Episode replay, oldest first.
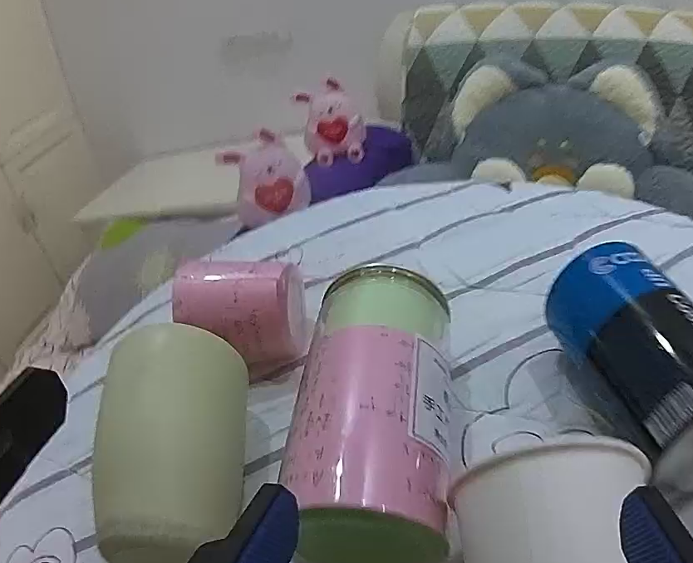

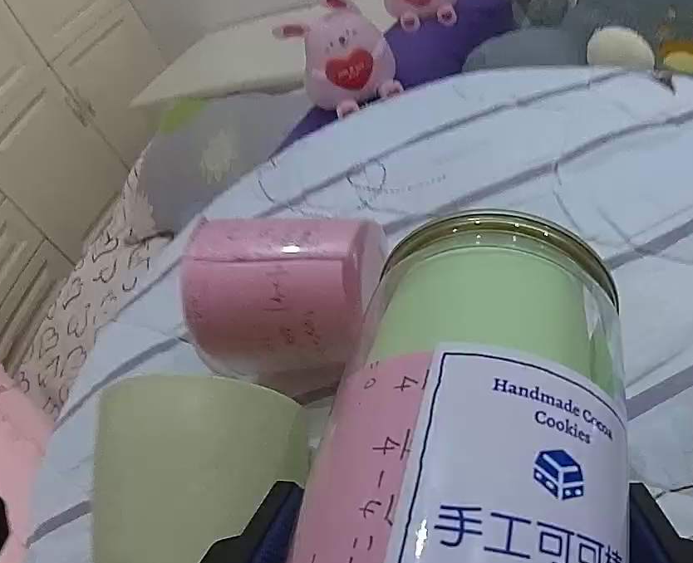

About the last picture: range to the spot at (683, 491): 5.0 inches
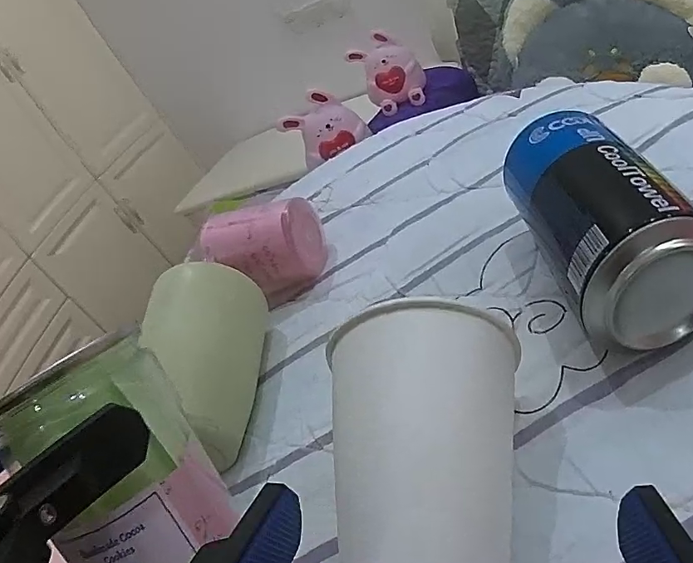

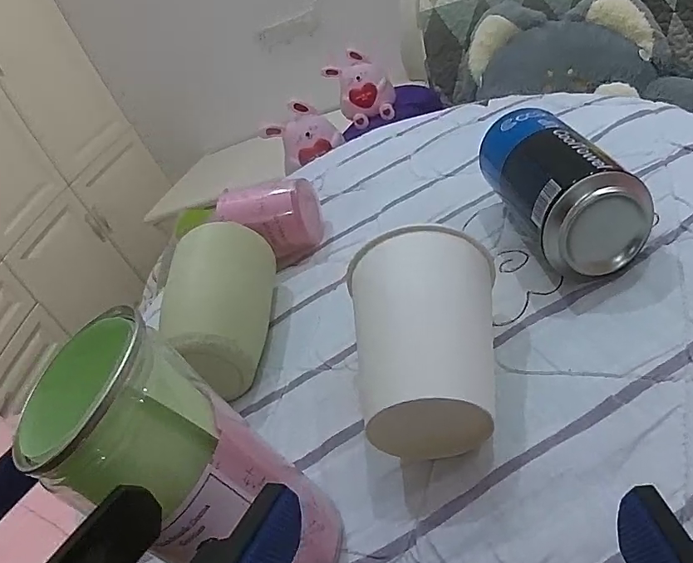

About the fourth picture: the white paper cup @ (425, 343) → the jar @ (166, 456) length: 4.0 inches
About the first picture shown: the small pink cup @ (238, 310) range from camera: 10.9 inches
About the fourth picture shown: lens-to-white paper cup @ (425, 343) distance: 7.6 inches
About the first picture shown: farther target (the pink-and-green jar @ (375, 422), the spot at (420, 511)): The pink-and-green jar @ (375, 422)
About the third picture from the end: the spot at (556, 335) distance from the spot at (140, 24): 80.0 inches
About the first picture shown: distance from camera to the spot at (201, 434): 8.0 inches
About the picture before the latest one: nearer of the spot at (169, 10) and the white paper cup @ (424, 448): The white paper cup @ (424, 448)
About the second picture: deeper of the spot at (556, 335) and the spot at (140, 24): The spot at (140, 24)
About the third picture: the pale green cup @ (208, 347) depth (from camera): 10.2 inches
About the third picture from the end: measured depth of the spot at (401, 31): 27.3 inches
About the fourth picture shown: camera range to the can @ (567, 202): 8.6 inches
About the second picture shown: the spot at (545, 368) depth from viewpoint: 3.4 inches
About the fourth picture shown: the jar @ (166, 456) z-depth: 5.7 inches
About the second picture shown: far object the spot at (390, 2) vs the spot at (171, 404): The spot at (390, 2)
